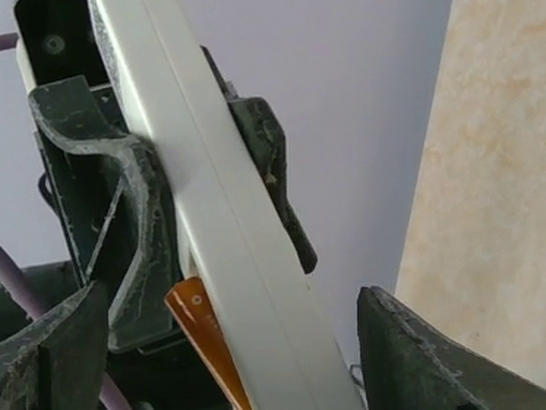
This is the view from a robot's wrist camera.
The depth of the point at (425,62) is 76cm.
Between the point at (273,90) and the point at (458,371), the one that lies farther from the camera is the point at (273,90).
A straight line from the point at (273,90) to the point at (458,371) would be 63cm long.
The z-distance from the camera to the point at (423,347) is 10cm.
From the viewpoint of this photo, the point at (532,240) is 54cm away.
The estimated distance from the point at (425,62) to the point at (532,240) is 30cm.
